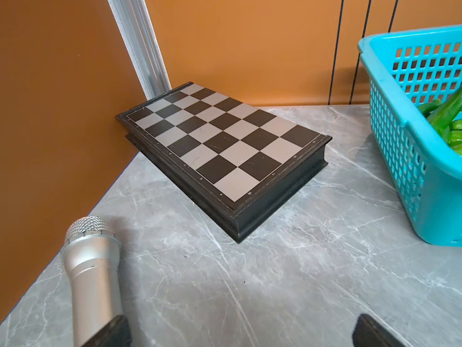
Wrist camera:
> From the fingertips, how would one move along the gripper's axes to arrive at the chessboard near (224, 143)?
Estimate: 1.0 inches left, 0.5 inches up and 8.9 inches forward.
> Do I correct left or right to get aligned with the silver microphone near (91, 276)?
Left for the silver microphone near (91, 276).
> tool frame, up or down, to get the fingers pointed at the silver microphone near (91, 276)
To aim directly at the silver microphone near (91, 276), the end effector must shift, in its own frame, down.
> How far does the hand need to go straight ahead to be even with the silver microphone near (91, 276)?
Looks like 3.1 inches.
